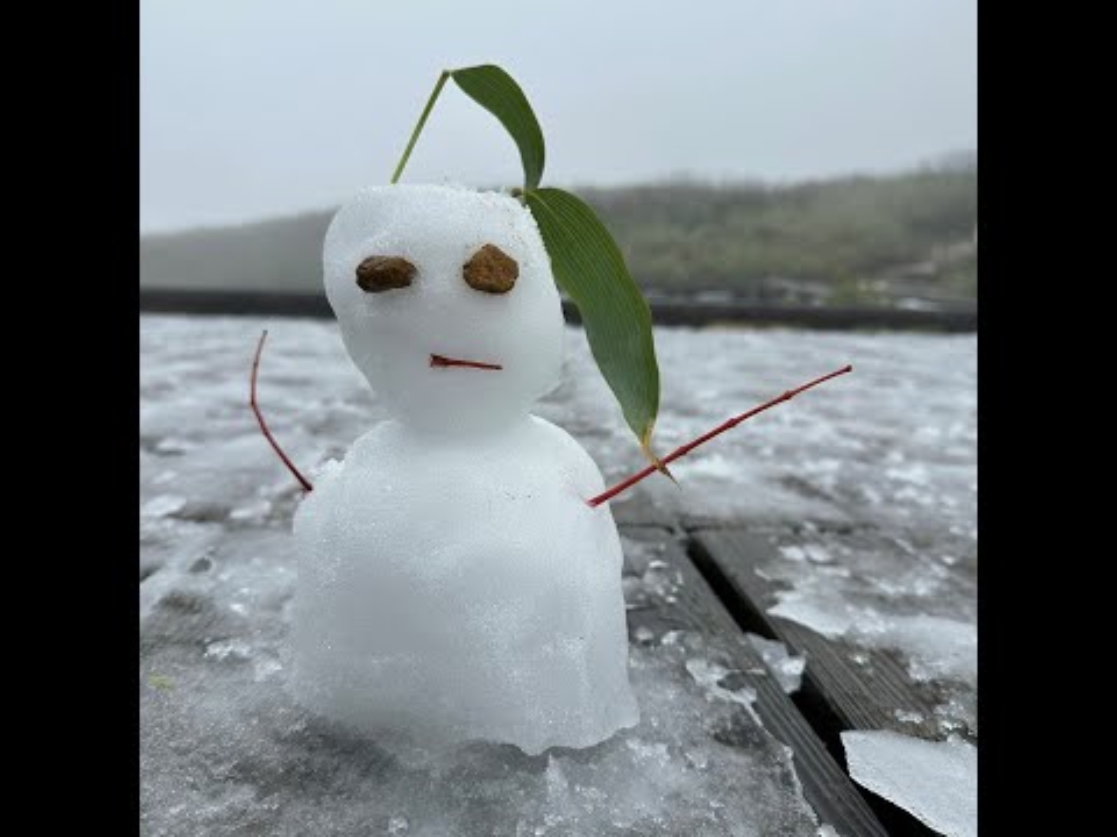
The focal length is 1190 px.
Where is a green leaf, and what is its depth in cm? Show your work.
Location: (603, 303)
Opposite edges: (555, 189), (657, 463)
Apparent size = sqrt((657 - 555)^2 + (463 - 189)^2) = 292 px
Real size: about 8.5 cm
Depth = focal length * real size / apparent size = 1190 * 8.5 / 292 = 34.6 cm
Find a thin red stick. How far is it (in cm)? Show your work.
Location: (708, 438)
Opposite edges: (589, 503), (850, 366)
Apparent size = sqrt((850 - 589)^2 + (503 - 366)^2) = 295 px
Real size: about 8.8 cm
Depth = focal length * real size / apparent size = 1190 * 8.8 / 295 = 35.5 cm
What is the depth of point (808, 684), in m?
0.391
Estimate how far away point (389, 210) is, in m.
0.332
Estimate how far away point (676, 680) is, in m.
0.389
